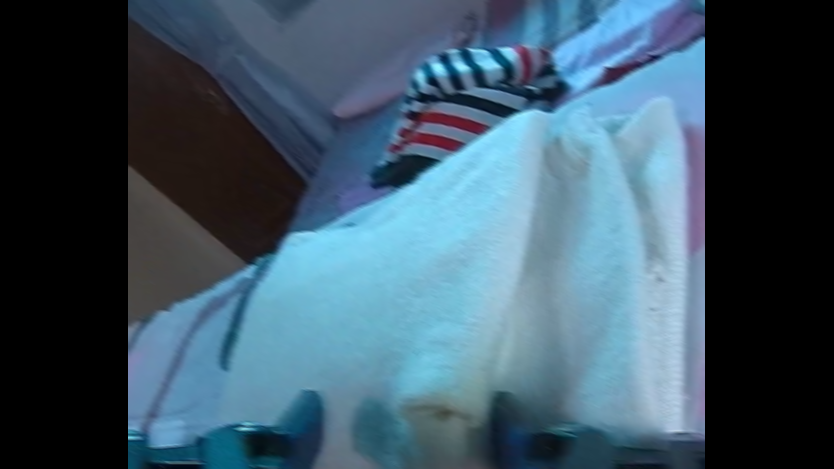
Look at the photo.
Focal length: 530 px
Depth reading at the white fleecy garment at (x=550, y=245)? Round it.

0.16 metres

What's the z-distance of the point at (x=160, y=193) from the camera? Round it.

2.65 metres

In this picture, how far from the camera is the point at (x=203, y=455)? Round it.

0.08 metres

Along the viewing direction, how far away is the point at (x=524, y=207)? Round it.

0.17 metres

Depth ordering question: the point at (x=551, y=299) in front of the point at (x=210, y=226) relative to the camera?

yes

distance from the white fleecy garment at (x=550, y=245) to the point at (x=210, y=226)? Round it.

2.82 metres

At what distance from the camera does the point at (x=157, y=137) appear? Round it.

2.35 metres

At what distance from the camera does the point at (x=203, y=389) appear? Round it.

0.36 metres

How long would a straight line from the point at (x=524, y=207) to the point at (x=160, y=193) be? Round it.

2.86 metres

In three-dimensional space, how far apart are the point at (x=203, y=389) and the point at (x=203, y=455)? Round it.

0.32 metres

